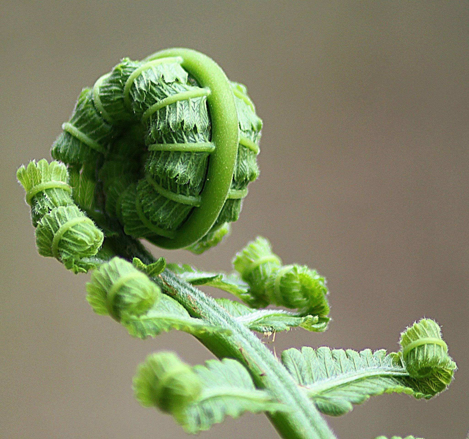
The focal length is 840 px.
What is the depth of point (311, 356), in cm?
12.9
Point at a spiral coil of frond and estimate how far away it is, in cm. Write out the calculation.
Position in the image: (167, 146)
Edges: (109, 73), (227, 222)
Size in the image = √((227 - 109)² + (222 - 73)²) = 190 px
Actual size ≈ 3.0 cm
Depth = focal length × actual size / size in the image = 840 × 3.0 / 190 = 13.3 cm
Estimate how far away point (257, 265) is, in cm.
15.2
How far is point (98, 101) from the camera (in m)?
0.134
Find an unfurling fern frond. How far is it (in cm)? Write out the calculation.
Position in the image: (367, 372)
Edges: (294, 378), (454, 365)
Size in the image = √((454 - 294)² + (378 - 365)²) = 161 px
Actual size ≈ 2.5 cm
Depth = focal length × actual size / size in the image = 840 × 2.5 / 161 = 13.0 cm
